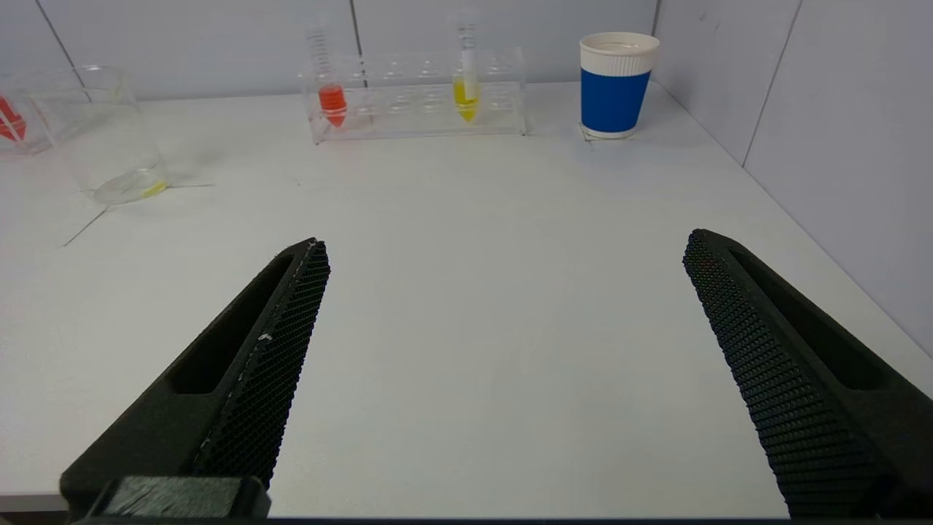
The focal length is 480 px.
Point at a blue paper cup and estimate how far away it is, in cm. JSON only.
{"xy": [617, 53], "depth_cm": 44.0}
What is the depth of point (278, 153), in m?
0.51
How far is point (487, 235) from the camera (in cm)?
37.4
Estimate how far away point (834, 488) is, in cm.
7.2
